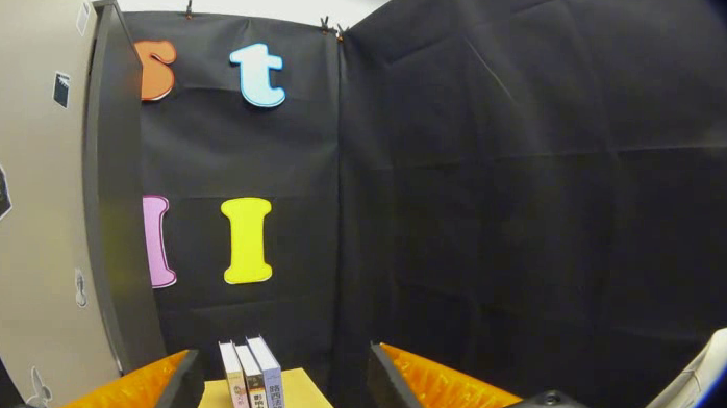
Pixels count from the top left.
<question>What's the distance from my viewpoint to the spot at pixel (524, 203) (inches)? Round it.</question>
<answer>24 inches</answer>
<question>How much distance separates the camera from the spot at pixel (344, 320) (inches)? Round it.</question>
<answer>43 inches</answer>
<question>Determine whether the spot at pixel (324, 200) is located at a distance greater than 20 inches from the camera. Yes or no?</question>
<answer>yes</answer>
